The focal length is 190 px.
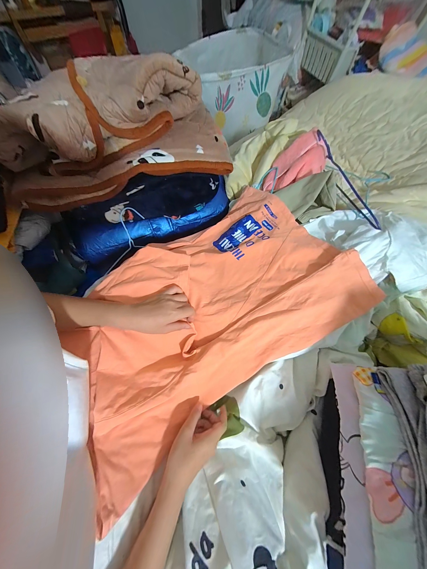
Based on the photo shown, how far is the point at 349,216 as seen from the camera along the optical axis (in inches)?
20.13

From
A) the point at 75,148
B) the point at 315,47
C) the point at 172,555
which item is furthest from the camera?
the point at 315,47

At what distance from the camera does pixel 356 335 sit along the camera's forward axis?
1.317 ft

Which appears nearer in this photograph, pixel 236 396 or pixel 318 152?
pixel 236 396

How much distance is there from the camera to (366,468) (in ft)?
0.804

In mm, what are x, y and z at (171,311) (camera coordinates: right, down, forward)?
(-80, 51, 355)

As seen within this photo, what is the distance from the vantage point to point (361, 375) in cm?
30.0

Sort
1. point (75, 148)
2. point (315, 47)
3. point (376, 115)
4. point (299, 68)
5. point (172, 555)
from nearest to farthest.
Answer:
point (172, 555) < point (75, 148) < point (376, 115) < point (315, 47) < point (299, 68)

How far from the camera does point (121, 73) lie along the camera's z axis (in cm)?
33.5

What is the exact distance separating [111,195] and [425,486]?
2.189 feet

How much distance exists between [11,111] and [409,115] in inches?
43.48

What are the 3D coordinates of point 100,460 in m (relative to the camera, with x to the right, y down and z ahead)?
(-0.171, 0.267, 0.286)

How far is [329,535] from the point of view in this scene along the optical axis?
30.0 centimetres

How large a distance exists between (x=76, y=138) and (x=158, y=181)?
16.2 cm

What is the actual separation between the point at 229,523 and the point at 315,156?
2.551ft

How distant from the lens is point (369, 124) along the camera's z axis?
0.701 metres

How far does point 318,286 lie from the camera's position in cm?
39.6

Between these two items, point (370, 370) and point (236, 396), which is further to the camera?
point (236, 396)

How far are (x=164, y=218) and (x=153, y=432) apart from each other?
0.493 meters

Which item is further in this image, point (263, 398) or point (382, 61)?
point (382, 61)

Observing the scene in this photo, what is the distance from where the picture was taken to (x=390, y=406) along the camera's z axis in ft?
0.875

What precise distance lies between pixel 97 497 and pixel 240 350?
294 mm

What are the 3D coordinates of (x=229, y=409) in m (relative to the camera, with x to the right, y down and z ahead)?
(0.033, 0.253, 0.381)
